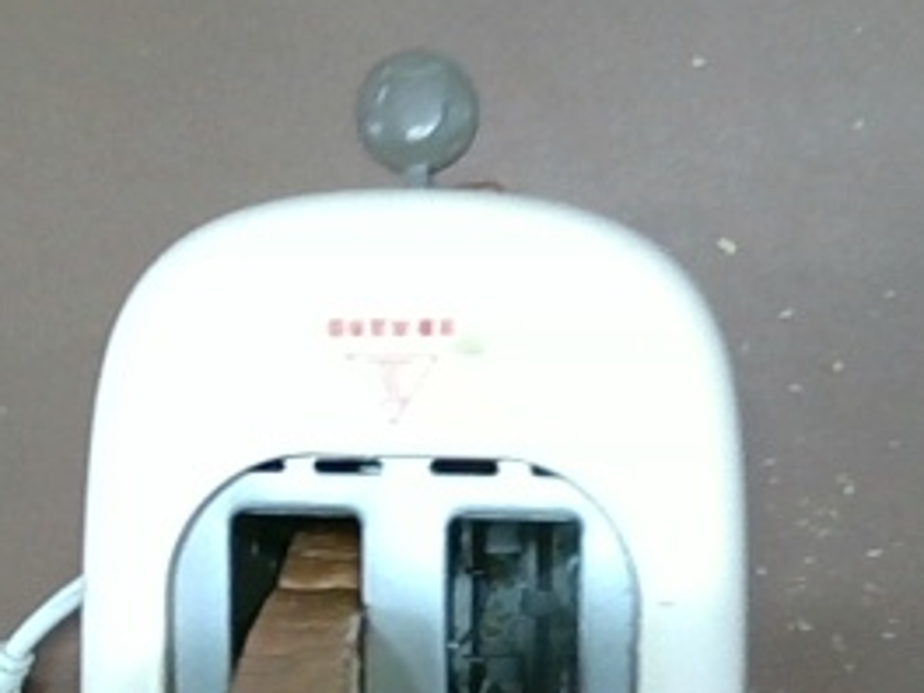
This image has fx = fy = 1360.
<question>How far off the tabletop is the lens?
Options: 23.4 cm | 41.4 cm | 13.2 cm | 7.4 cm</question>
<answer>41.4 cm</answer>
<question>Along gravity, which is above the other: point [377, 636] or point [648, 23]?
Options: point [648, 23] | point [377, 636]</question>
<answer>point [377, 636]</answer>
